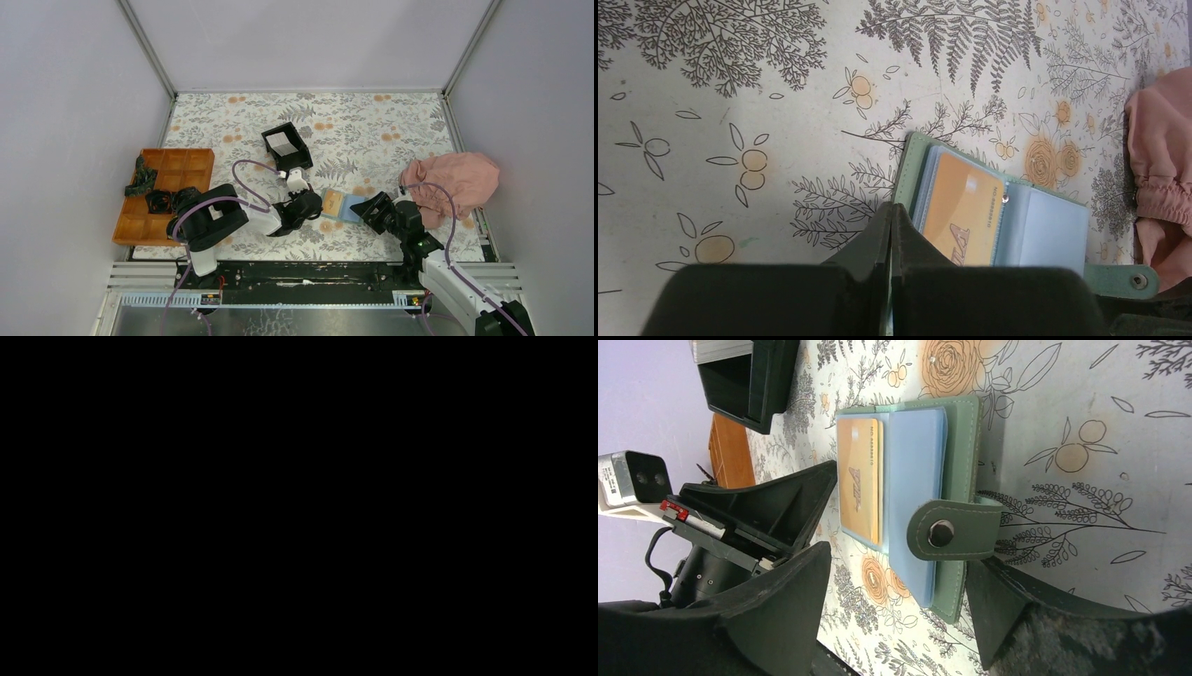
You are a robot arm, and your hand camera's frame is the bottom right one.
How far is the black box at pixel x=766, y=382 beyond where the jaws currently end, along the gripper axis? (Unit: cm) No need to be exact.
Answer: 20 centimetres.
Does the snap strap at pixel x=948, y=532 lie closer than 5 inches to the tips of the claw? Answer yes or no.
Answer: yes
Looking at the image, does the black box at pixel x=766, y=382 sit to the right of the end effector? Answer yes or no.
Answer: no
